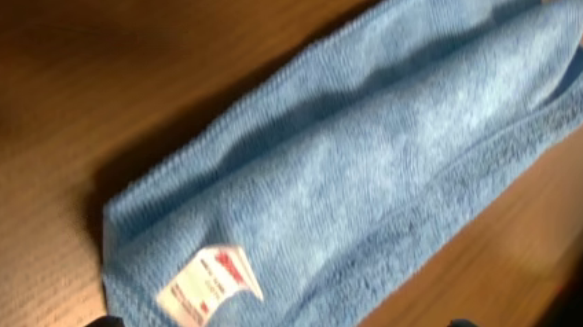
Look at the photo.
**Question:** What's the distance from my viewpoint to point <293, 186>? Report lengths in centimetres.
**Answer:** About 17.4 centimetres from the camera.

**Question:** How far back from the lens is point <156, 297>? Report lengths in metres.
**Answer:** Estimated at 0.135 metres.

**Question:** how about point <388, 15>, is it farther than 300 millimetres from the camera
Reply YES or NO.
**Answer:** NO

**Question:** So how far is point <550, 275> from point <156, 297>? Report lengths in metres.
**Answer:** Looks like 0.316 metres.

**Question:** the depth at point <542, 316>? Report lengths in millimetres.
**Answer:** Roughly 340 millimetres from the viewpoint.

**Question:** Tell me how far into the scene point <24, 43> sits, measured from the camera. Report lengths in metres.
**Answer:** It's roughly 0.139 metres from the lens.

